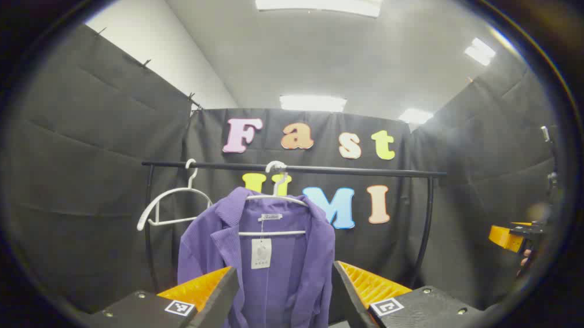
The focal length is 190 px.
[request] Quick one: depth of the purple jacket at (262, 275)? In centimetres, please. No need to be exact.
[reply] 38 centimetres
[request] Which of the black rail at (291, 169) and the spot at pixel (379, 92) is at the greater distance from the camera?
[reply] the spot at pixel (379, 92)
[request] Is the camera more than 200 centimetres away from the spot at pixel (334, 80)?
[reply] yes
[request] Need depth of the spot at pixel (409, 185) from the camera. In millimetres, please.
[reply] 1225 millimetres
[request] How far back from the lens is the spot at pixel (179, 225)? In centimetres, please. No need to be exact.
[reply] 98 centimetres
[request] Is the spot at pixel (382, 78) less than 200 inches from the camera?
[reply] yes
